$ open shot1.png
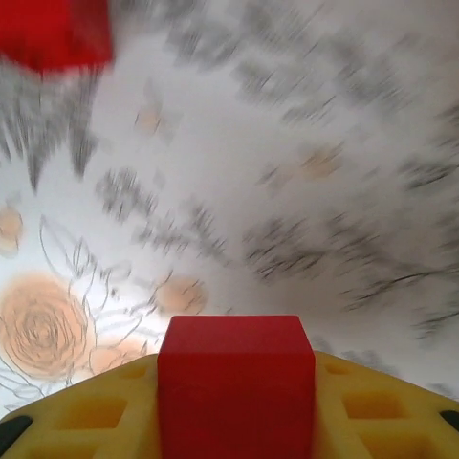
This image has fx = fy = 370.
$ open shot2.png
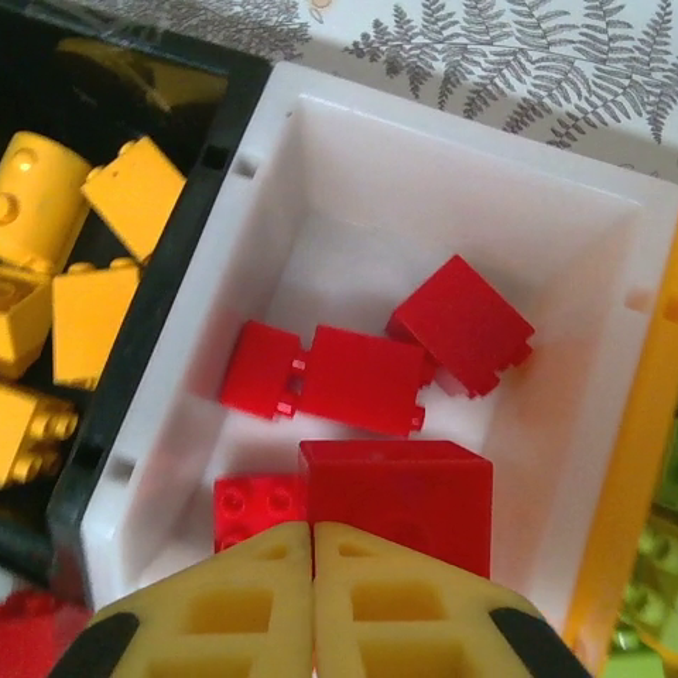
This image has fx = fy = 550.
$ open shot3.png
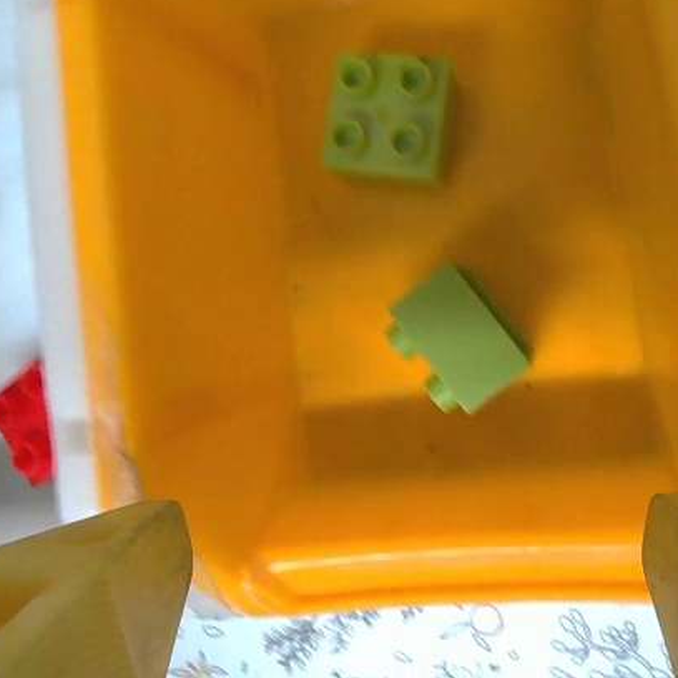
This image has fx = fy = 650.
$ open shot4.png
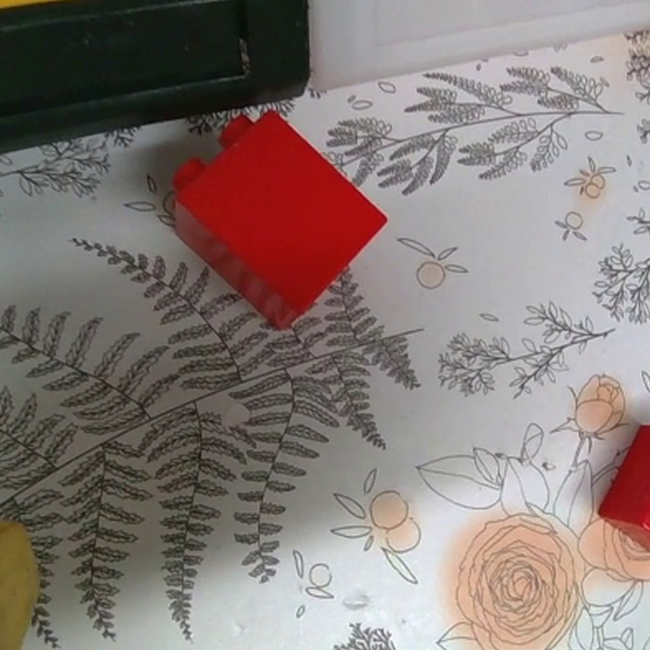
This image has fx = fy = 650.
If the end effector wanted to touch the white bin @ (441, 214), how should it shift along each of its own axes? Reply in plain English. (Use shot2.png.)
Estimate: 1.8 inches to the right, 1.2 inches up and 4.7 inches forward.
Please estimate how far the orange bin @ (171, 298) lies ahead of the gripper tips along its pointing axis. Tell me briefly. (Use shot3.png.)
Close to 2.3 inches.
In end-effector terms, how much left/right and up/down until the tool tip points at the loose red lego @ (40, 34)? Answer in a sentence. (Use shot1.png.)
Move the gripper 2.2 inches to the left and 3.0 inches up.
